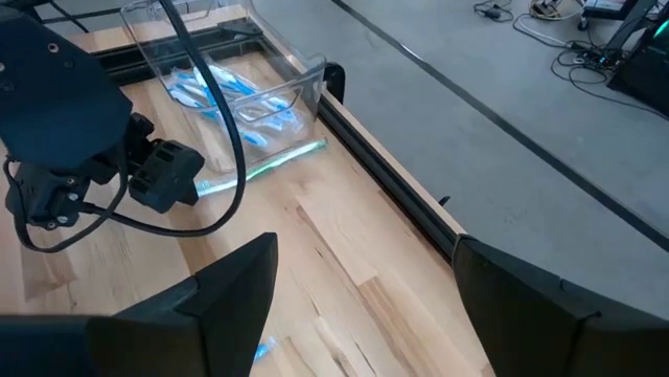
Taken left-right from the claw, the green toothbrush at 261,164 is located 4.0 inches left.
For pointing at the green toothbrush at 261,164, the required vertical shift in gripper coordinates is down.
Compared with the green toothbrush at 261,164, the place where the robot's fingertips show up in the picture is lower.
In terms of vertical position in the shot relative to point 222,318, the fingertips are further up.
